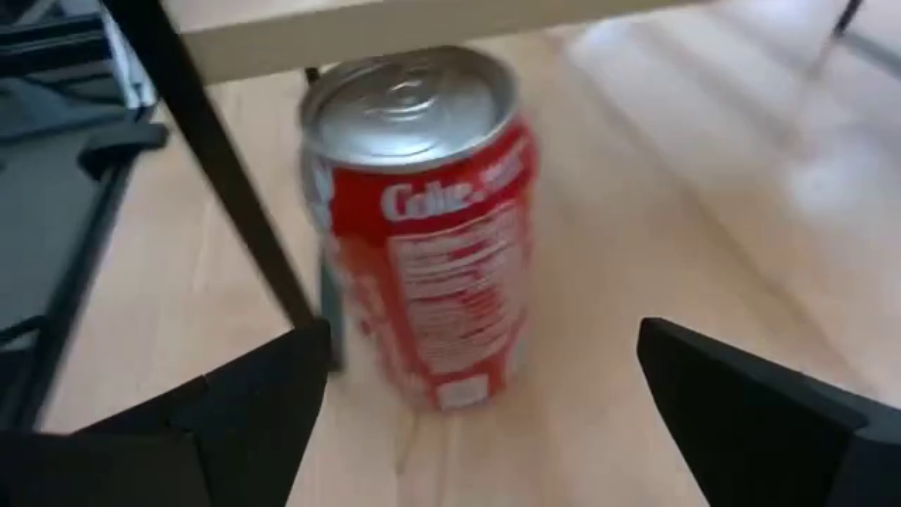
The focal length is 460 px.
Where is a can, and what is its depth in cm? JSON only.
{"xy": [420, 152], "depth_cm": 10.0}
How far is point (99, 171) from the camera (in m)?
0.317
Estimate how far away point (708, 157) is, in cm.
27.1
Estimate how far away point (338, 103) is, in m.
0.110
